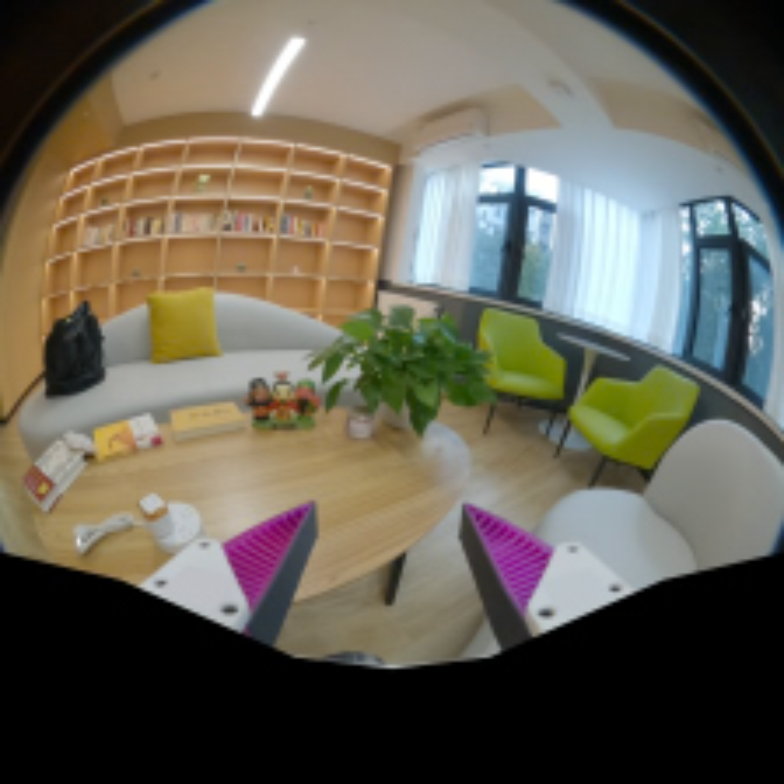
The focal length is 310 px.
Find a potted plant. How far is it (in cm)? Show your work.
Location: (404, 362)
Endpoints: (372, 408), (453, 326)
Span in the image = √((453 − 372)² + (408 − 326)²) = 115 px
Real span ≈ 27.2 cm
Depth = focal length × real span ÷ span in the image = 310 × 27.2 ÷ 115 = 73.3 cm
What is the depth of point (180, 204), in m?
1.904
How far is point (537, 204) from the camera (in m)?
2.474
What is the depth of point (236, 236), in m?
2.310
